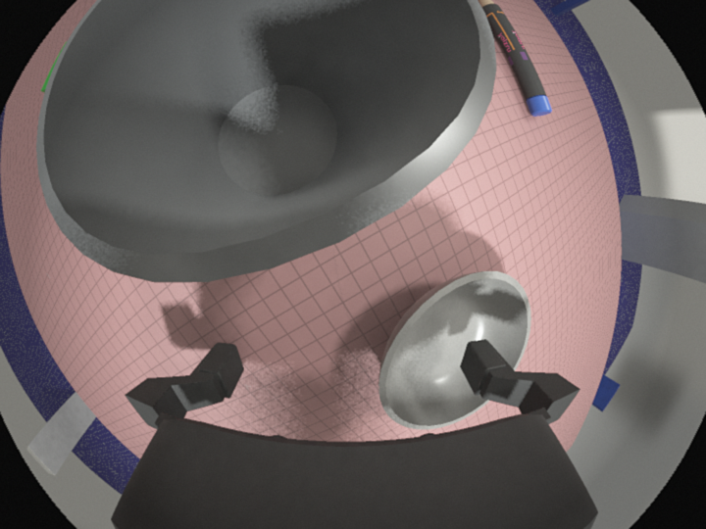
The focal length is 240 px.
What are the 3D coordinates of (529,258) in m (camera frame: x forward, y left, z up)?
(0.124, -0.114, 0.004)

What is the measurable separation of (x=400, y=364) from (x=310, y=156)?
0.343 feet

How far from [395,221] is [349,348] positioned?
0.208ft

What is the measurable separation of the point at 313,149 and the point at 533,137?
14.1cm

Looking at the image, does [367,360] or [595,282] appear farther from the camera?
[595,282]

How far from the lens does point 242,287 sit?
9.5 centimetres

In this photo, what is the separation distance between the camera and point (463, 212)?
0.354 ft

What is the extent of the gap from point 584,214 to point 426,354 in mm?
186

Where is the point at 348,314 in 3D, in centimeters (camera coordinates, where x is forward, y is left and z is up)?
(10.7, 0.2, -2.3)

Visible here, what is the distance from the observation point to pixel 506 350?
109mm

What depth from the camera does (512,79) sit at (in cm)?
9.8

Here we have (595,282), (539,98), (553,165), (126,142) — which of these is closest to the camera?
(126,142)

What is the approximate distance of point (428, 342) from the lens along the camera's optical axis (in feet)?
0.37

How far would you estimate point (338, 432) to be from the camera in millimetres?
122

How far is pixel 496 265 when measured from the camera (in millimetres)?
118

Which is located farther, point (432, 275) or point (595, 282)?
point (595, 282)

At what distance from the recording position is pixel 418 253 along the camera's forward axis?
4.22 inches
